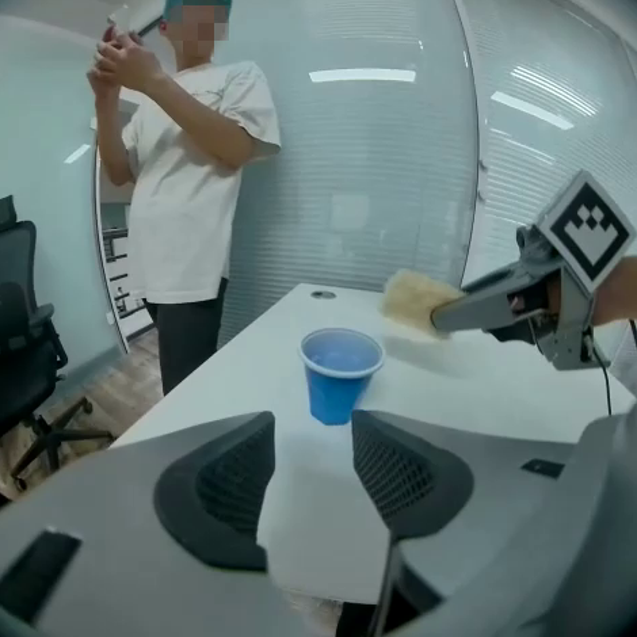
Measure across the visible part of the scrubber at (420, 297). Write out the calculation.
Real size ≈ 5.5 cm
Edge pixels: (409, 326), (429, 276)
Apparent size = √((429 − 409)² + (326 − 276)²) = 54 px
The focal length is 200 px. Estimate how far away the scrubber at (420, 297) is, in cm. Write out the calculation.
Depth = focal length × real size / apparent size = 200 × 5.5 / 54 = 20.4 cm
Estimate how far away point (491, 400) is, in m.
0.192
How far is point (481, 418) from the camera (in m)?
0.172
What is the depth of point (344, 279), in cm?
64.7
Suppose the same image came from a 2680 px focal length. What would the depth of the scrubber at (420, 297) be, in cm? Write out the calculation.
Depth = focal length × real size / apparent size = 2680 × 5.5 / 54 = 273.0 cm
